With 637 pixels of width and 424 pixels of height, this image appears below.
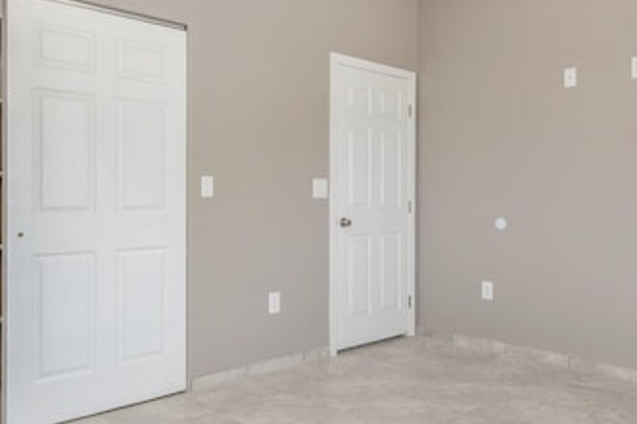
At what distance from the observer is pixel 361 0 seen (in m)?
4.34

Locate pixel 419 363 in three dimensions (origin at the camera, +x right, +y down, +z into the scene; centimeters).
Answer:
(68, 101, 403)

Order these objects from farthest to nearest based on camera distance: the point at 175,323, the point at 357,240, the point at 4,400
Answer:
1. the point at 357,240
2. the point at 175,323
3. the point at 4,400

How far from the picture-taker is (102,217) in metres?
3.12

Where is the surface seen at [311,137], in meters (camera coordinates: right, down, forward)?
(-0.04, -0.51, 4.05)

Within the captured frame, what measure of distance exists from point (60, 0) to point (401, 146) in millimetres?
2621

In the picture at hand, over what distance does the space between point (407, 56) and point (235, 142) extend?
1.80 meters

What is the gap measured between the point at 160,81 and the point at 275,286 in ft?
4.80

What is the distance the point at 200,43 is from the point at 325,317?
78.3 inches

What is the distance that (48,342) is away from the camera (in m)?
2.97

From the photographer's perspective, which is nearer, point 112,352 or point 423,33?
point 112,352

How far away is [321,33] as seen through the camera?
4.09 meters

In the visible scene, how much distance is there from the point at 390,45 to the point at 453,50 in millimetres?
485

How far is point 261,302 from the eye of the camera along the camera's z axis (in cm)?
382

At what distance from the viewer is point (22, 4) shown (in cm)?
282

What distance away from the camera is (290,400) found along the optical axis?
131 inches

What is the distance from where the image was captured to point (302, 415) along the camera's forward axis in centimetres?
310

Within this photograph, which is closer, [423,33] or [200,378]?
[200,378]

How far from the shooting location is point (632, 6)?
140 inches

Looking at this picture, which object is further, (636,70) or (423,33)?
(423,33)

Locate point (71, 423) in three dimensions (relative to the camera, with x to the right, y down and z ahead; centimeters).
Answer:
(-120, 103, 302)

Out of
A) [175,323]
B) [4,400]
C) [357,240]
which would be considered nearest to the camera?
[4,400]

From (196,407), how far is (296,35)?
93.2 inches
